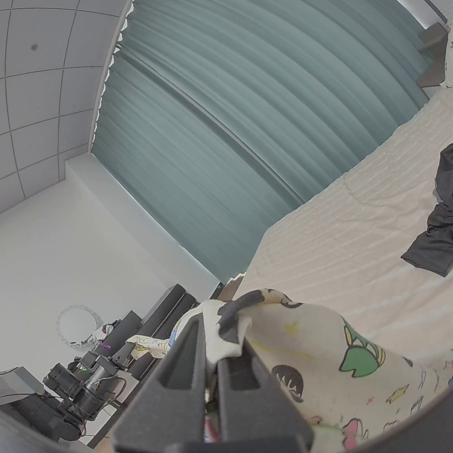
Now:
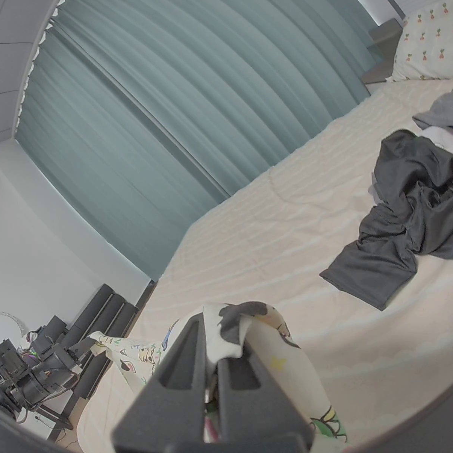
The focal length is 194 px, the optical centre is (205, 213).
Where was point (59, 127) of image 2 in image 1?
[136, 142]
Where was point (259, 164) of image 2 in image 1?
[330, 170]
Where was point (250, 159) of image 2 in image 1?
[321, 165]
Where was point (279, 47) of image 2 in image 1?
[340, 59]
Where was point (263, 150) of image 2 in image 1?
[332, 156]
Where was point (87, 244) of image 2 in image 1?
[162, 247]
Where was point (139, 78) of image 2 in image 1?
[213, 95]
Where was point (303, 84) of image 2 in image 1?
[366, 92]
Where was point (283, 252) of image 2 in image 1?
[368, 245]
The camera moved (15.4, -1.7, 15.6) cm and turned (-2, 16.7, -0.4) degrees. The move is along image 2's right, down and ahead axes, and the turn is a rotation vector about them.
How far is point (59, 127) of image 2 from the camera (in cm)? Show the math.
In image 1: (136, 142)
Lens distortion: too large to triangulate
Depth by eye ≈ 165.8 cm
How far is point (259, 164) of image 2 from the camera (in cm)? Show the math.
In image 1: (330, 170)
Lens distortion: too large to triangulate
Depth by eye ≈ 138.3 cm
